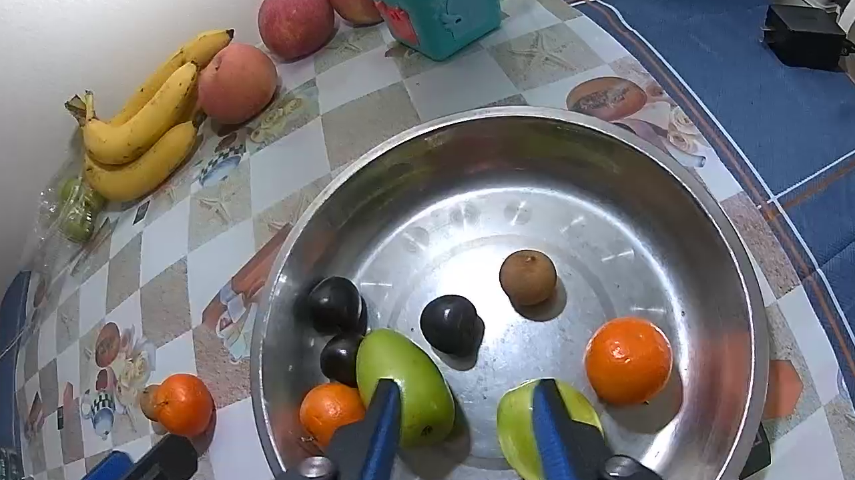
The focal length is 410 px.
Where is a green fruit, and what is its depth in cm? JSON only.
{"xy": [385, 352], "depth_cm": 16.9}
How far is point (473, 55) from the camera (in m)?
0.266
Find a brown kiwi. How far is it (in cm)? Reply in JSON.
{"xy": [526, 274], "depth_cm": 17.7}
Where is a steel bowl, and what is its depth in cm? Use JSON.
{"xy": [422, 220], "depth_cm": 22.1}
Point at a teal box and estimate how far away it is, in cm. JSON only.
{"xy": [444, 6], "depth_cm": 22.6}
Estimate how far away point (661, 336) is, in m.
0.150
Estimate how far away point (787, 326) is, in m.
0.157
